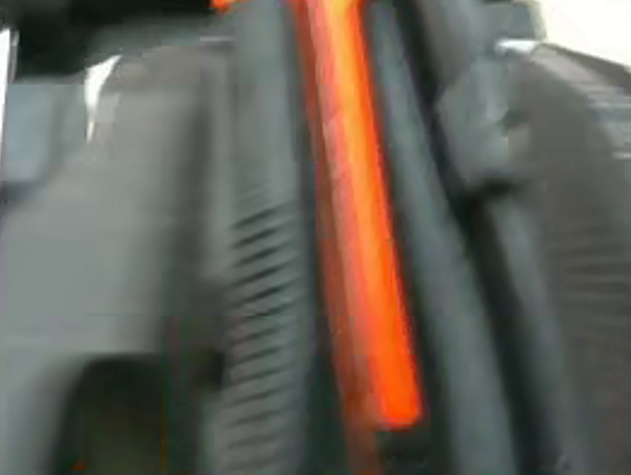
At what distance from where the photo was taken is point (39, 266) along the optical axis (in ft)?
0.208

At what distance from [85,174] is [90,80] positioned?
103mm

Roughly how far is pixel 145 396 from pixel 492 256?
8.6 cm

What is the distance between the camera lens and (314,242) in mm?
118

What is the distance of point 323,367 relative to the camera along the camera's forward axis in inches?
4.43

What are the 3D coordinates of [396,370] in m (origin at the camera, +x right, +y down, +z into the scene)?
(0.011, 0.018, 0.131)

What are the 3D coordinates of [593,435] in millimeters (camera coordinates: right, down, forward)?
(21, 15, 74)

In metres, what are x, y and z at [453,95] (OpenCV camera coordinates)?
(0.022, -0.022, 0.148)

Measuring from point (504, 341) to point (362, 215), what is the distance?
0.027 meters

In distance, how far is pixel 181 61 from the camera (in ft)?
0.292

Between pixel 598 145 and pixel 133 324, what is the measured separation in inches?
1.50

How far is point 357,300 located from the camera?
0.435ft

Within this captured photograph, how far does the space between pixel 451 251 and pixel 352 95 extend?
0.029 metres

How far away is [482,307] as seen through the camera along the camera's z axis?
138mm

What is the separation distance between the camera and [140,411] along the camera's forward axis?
63 millimetres

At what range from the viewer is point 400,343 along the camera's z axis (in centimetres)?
13.3

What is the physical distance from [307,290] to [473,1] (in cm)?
6.6

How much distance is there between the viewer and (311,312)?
11.3 centimetres
